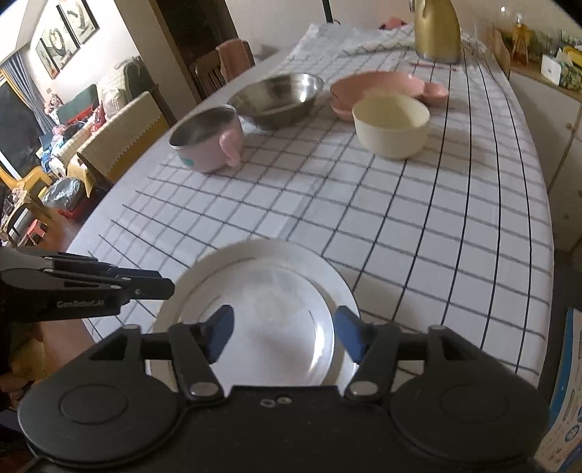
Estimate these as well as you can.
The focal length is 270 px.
Can you estimate how far pixel (287,199) is from pixel (379,360) in m? Tell me briefly.
I'd say 0.310 metres.
Can you estimate how far pixel (369,135) is from pixel (245,259) in m? Tell me briefly.
I'd say 0.235 metres.
Can you estimate how far pixel (370,148) is from pixel (313,441) in m? Tell me briefly.
I'd say 0.384 metres.
What's the range from the camera to pixel (369,135) in m? Tell me briefly.
About 0.337 metres from the camera.
Hey, which is nearer the camera, pixel (245,259) or pixel (287,199)? Tell me briefly.
Pixel (245,259) is closer.
